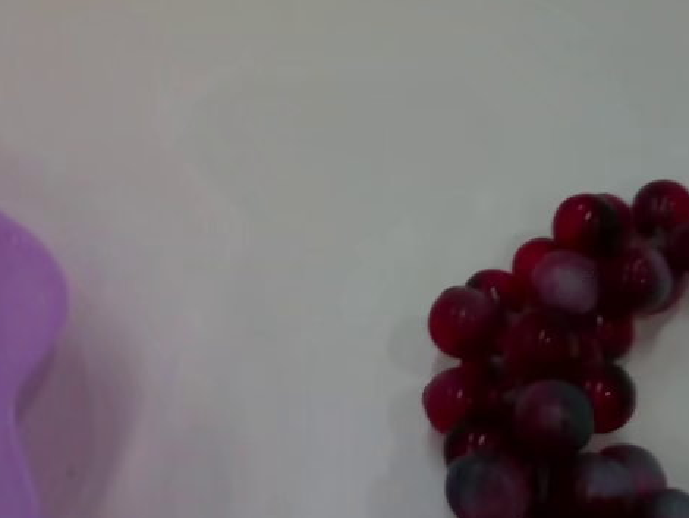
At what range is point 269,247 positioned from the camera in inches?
11.42

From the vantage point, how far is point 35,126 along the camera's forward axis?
33.3 cm

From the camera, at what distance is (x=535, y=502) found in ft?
0.66

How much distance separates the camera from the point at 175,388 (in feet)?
0.87

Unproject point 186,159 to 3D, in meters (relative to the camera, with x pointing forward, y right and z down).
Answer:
(0.316, -0.055, -0.035)

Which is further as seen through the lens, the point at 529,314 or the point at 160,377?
the point at 160,377

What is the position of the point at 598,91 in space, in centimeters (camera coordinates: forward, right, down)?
(31.4, 9.0, -5.9)

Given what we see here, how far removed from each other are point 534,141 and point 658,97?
0.05m

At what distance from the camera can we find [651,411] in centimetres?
24.3

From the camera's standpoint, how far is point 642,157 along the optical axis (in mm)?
295

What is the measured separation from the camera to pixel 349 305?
0.27 meters

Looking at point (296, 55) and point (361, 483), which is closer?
point (361, 483)

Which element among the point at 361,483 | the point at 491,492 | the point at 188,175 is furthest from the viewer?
the point at 188,175

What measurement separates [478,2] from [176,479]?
213 millimetres

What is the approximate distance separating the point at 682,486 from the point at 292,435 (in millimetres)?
107

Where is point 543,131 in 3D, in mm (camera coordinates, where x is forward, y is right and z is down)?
(306, 69, -44)

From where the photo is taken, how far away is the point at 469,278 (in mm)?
275

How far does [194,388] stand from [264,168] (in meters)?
0.09

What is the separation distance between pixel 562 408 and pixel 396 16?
0.20m

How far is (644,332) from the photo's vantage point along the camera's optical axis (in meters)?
0.26

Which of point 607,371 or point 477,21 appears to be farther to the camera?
point 477,21

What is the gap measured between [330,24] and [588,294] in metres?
0.17

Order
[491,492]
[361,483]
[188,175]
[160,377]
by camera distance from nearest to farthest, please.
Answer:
[491,492], [361,483], [160,377], [188,175]
